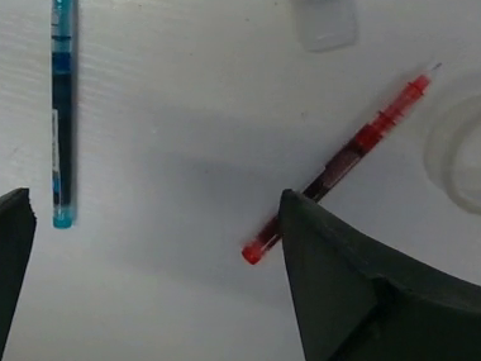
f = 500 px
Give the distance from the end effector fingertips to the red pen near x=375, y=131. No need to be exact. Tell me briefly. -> 0.12 m, roughly.
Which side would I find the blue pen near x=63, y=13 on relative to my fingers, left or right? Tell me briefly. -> Confirmed: left.
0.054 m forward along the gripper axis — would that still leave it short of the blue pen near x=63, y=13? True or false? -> True.
